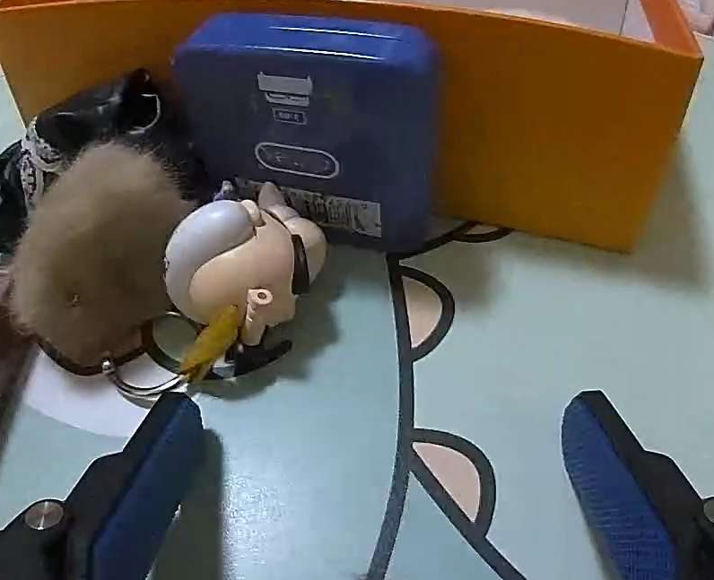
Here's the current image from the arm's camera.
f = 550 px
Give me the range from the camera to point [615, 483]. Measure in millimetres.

Its depth is about 86 mm.

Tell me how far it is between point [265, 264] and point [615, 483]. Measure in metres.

~0.086 m

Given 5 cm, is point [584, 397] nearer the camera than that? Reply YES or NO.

NO.

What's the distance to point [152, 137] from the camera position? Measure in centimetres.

Roughly 13.8 cm.

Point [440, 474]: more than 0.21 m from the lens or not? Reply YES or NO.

NO.

